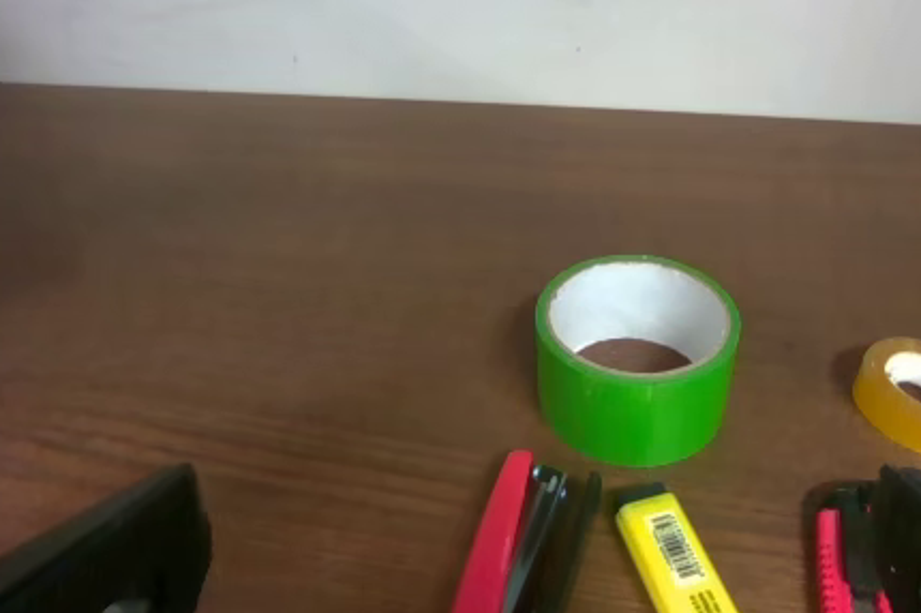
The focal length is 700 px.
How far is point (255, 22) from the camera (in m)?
0.63
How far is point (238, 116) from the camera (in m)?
0.62
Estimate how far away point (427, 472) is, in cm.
29.6
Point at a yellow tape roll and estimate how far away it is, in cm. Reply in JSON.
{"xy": [909, 365], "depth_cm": 32.4}
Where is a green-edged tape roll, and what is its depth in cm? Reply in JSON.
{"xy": [639, 419], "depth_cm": 27.9}
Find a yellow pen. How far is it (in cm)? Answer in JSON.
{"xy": [690, 599], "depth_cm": 23.1}
